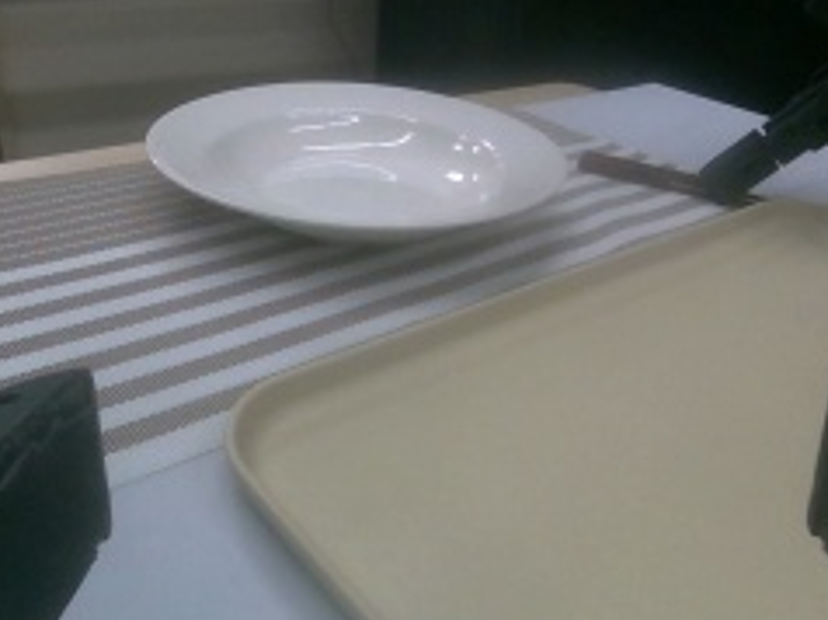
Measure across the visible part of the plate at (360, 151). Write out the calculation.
Actual size ≈ 20.5 cm
Edges: (146, 147), (566, 175)
Size in the image = sqrt((566 - 146)^2 + (175 - 147)^2) = 421 px
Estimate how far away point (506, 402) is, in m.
0.265
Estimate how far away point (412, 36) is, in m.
1.593
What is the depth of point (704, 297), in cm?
34.2
